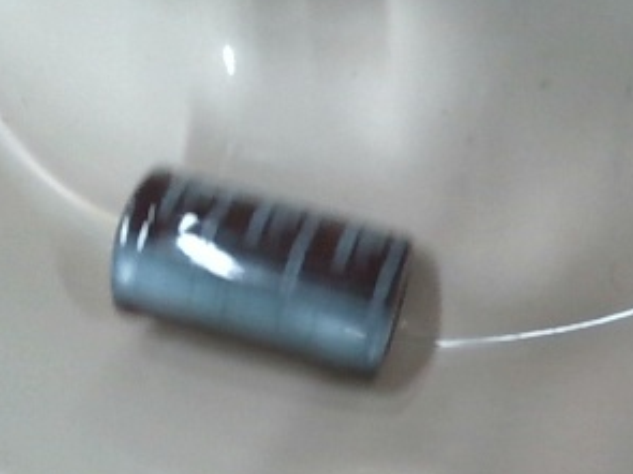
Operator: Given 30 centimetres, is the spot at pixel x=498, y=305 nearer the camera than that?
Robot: Yes.
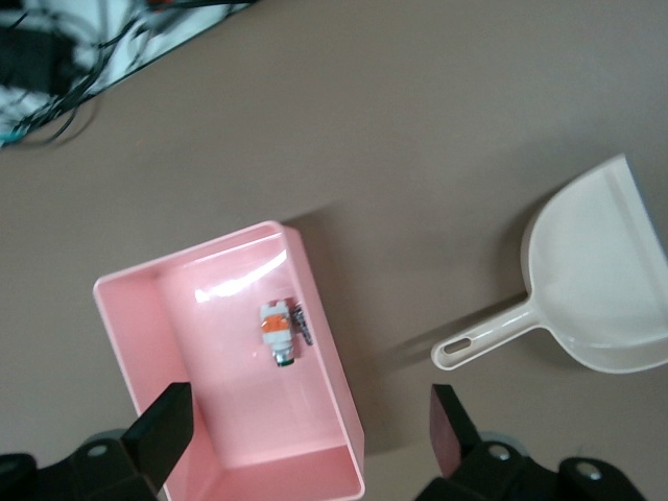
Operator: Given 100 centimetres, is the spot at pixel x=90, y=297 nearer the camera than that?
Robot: Yes.
